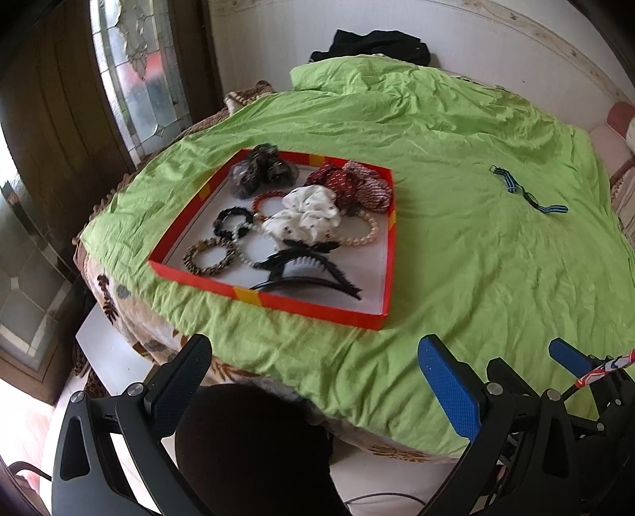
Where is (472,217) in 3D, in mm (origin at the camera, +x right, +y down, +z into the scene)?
(250, -76, 328)

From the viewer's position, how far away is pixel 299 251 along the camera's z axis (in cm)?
21.9

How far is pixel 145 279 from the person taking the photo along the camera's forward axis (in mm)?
258

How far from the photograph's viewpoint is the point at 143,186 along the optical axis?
384 mm

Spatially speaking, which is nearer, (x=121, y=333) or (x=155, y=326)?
(x=155, y=326)

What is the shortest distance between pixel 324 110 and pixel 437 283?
522mm

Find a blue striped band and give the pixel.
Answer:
(527, 190)

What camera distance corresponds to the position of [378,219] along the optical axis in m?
0.31

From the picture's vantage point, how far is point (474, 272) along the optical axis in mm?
260

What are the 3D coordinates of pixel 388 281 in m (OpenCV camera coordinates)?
(0.070, 0.016, 0.230)

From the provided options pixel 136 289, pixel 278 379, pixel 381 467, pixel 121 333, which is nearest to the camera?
pixel 278 379

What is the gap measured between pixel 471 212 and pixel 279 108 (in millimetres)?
547

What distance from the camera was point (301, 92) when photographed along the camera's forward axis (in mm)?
591

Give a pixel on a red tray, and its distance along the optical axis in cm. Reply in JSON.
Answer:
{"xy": [309, 307], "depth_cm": 21.3}

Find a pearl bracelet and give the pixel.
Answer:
[370,236]

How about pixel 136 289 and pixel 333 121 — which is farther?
pixel 333 121

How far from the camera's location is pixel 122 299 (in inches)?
11.36

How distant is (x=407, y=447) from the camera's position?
0.621ft

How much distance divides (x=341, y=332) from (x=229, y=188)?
0.27 metres

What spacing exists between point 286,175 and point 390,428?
333mm
